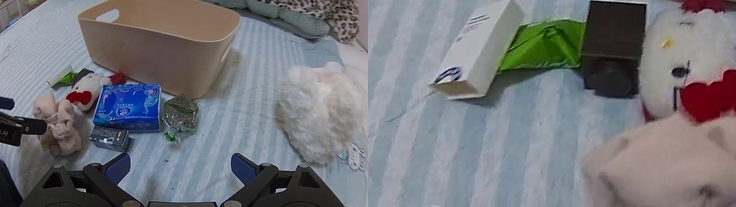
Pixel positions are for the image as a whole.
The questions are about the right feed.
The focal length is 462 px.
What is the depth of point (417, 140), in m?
0.231
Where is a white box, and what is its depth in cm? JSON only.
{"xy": [476, 54], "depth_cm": 23.2}
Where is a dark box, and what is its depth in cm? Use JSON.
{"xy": [614, 57], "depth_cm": 23.0}
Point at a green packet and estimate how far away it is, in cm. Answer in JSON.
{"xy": [542, 48], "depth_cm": 24.8}
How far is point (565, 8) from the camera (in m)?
0.289
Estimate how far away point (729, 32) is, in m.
0.228
